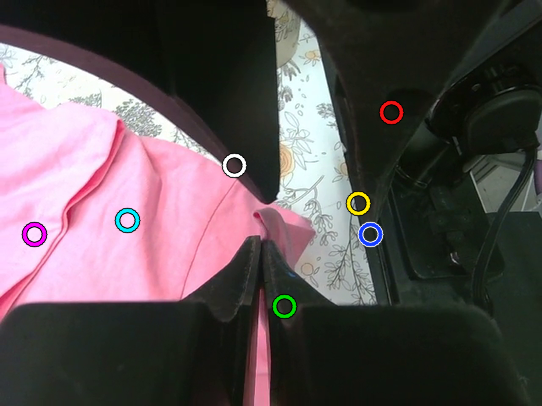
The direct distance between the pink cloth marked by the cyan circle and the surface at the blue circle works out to 0.184 m.
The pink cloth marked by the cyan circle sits 0.246 m from the camera.
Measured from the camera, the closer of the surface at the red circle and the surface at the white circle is the surface at the red circle.
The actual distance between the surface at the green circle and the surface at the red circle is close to 0.047 m.
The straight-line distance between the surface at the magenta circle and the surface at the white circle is 0.208 m.
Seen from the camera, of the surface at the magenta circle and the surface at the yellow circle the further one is the surface at the magenta circle.
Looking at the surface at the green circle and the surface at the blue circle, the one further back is the surface at the blue circle.
